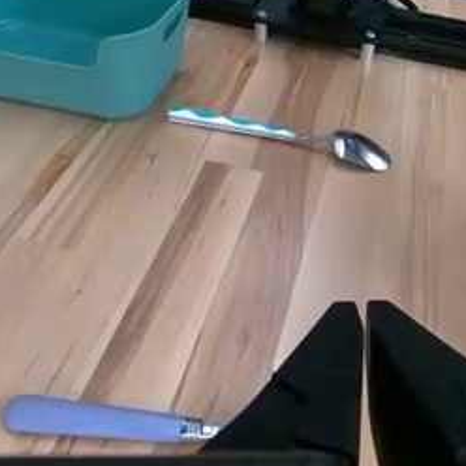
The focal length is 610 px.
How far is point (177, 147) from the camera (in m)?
0.462
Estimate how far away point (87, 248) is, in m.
0.376
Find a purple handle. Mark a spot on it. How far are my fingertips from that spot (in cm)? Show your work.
Where the fingertips would meet: at (364, 328), depth: about 10.9 cm
Purple handle: at (42, 416), depth: about 28.9 cm
Ahead = object depth - fingertip depth = 28.9 - 10.9 = 18.0 cm
Right of the fingertips: about -13.6 cm
Down from the fingertips: about 7.3 cm
Total distance = sqrt(ahead^2 + right^2 + down^2) = sqrt(18.0^2 + (-13.6)^2 + 7.3^2) = 23.7 cm
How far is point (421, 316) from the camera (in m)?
0.367
